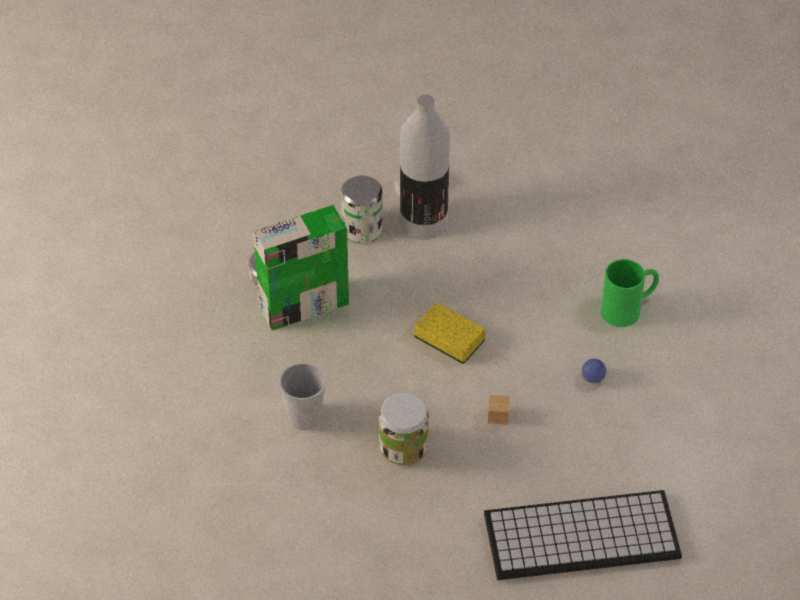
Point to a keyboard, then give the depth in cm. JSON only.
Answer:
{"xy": [581, 535], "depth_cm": 331.8}

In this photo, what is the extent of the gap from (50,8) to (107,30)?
0.454ft

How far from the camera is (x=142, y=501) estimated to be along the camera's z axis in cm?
337.9

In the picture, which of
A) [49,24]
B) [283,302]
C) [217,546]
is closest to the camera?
[217,546]

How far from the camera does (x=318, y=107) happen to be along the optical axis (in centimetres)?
398.2

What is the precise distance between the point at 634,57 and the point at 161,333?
1.136m

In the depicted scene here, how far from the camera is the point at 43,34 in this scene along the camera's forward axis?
13.504 feet

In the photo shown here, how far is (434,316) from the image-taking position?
11.800ft

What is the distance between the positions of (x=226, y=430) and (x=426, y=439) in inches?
13.56

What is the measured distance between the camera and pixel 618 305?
3.582m

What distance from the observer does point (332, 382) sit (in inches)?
139.45

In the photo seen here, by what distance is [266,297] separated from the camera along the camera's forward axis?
3.571 metres

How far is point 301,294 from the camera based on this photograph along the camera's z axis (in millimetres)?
3579

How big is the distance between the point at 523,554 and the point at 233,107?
1.164 m

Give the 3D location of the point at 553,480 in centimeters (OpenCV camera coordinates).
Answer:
(25.5, 30.0, 340.9)

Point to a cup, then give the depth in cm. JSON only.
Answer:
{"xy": [303, 394], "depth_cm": 348.9}

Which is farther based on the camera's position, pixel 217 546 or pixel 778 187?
pixel 778 187

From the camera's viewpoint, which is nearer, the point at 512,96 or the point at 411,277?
the point at 411,277

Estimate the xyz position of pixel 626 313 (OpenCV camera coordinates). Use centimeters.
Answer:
(39.7, 2.4, 359.7)
